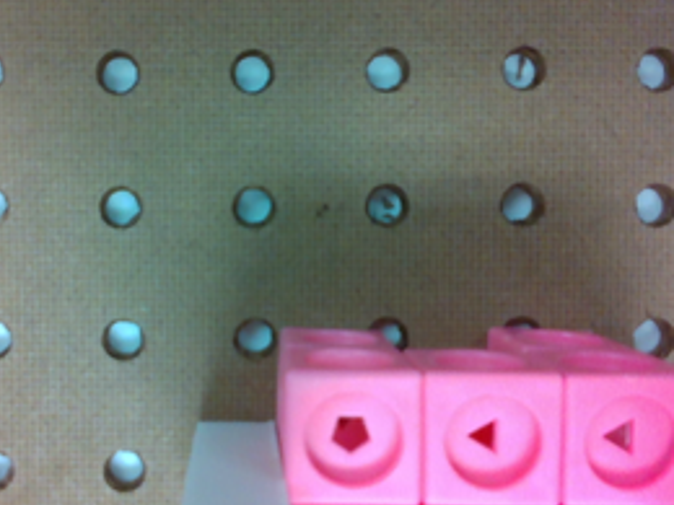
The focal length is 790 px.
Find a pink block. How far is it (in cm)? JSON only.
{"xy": [491, 405], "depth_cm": 11.3}
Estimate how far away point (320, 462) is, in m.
0.114
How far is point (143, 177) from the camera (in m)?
0.150
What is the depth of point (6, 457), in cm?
15.3
